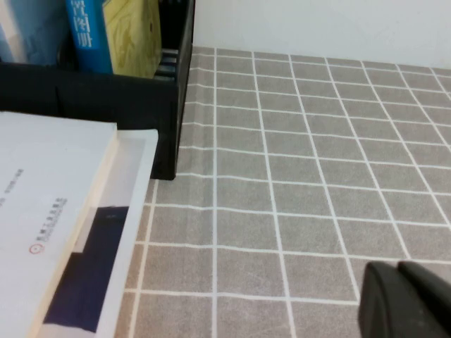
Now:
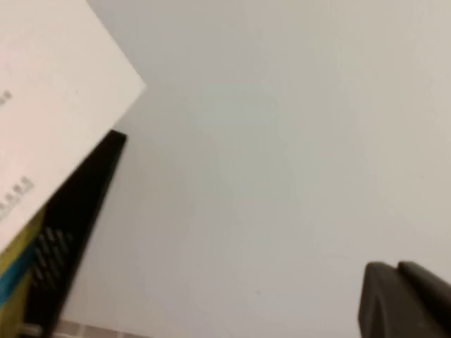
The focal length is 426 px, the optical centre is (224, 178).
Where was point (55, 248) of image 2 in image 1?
out of view
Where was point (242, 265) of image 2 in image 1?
out of view
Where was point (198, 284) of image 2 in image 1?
out of view
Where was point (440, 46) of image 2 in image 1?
out of view
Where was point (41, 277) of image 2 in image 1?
out of view
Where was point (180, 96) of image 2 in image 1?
out of view
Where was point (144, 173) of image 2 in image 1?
out of view
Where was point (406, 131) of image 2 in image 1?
out of view
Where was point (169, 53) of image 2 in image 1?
out of view
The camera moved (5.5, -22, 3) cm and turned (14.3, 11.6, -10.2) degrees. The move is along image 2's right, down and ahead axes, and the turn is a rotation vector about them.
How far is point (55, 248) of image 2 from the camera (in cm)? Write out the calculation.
Same point in image 1: out of view, so can't triangulate
Estimated depth ~ 43.2 cm
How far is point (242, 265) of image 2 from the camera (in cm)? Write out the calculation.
Same point in image 1: out of view, so can't triangulate
Estimated depth ~ 50.5 cm
